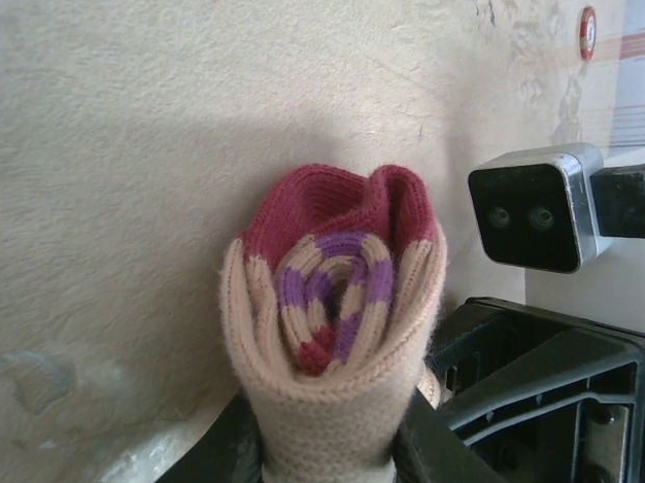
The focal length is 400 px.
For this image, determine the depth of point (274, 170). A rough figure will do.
0.10m, roughly.
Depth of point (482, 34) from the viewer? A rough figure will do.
It's 0.19m away.
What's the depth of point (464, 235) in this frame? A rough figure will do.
0.19m, roughly.
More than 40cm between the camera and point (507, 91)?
no
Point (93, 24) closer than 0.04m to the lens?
no
